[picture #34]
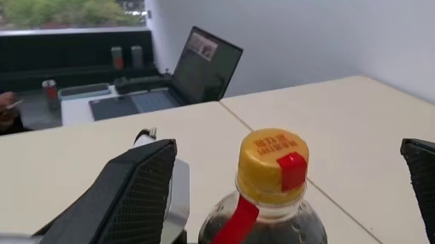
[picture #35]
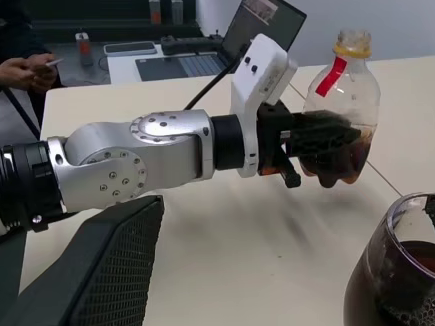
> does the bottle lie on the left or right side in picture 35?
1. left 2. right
2
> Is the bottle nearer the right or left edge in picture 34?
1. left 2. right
2
